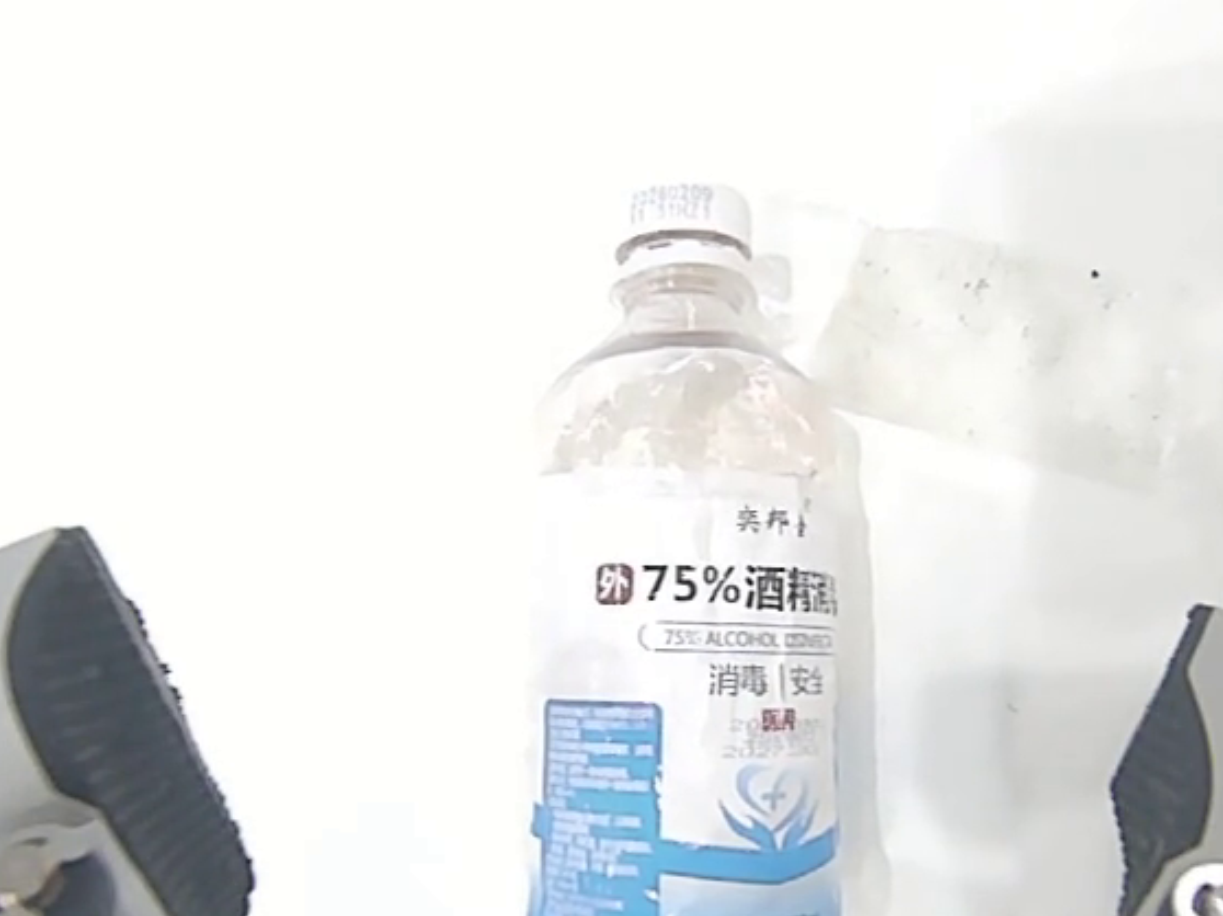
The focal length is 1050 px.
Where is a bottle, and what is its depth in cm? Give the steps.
Pixel: (684, 906)
Endpoints: (535, 637), (841, 646)
Size in pixels = sqrt((841 - 535)^2 + (646 - 637)^2) = 306 px
Physical size ≈ 5.8 cm
Distance from the camera = focal length * physical size / size in pixels = 1050 * 5.8 / 306 = 19.9 cm
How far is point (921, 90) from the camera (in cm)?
24.8
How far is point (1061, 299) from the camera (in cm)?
23.8
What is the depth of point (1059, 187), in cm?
23.9
